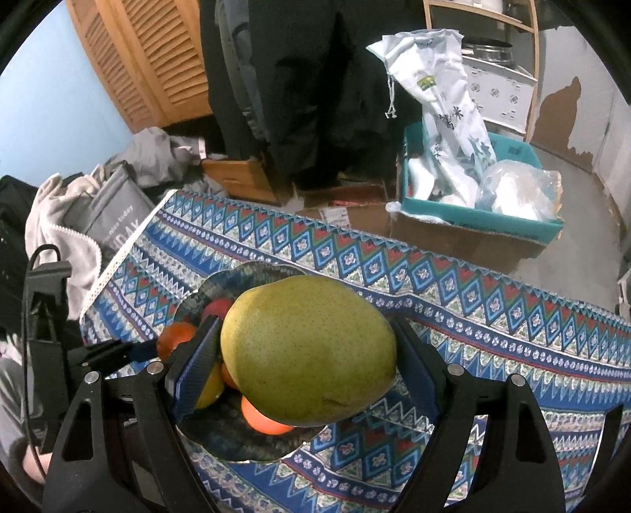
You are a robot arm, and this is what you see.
- pixel (312, 374) range from camera: 82 millimeters.
- estimated depth of pixel (396, 423): 185 millimeters.
- pixel (254, 217) depth estimate: 393 millimeters.
- distance from camera to pixel (372, 392): 87 millimeters.
- depth to pixel (406, 74): 282 millimeters.
- pixel (372, 392) → pixel (312, 374) length: 29 millimeters.
- depth of pixel (285, 361): 84 millimeters.
- pixel (256, 246) camera depth: 374 millimeters.
